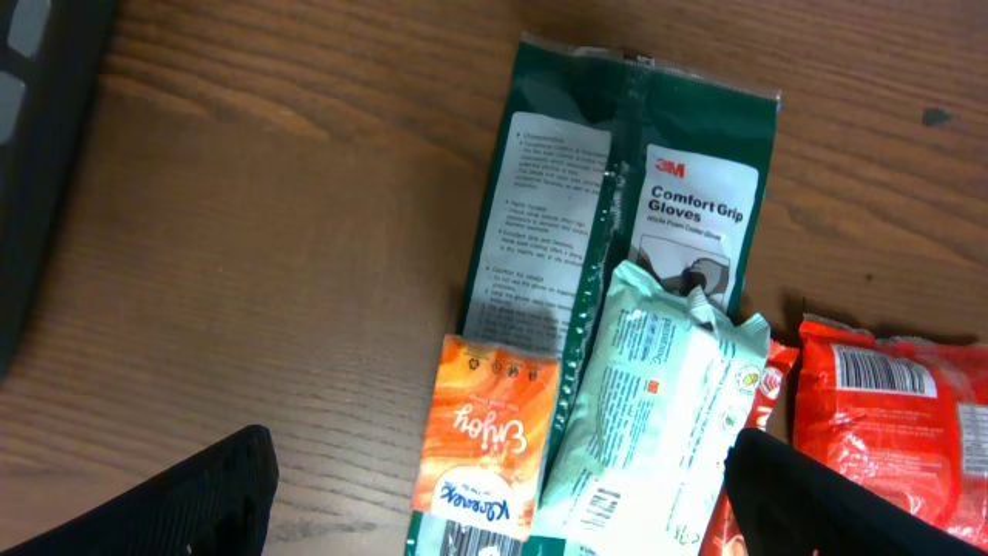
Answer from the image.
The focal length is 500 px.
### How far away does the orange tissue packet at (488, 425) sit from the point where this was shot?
20.2 cm

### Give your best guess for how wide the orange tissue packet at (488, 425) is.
4.9 cm

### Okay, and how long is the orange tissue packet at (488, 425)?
7.2 cm

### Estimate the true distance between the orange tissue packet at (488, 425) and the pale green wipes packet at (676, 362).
8.3 cm

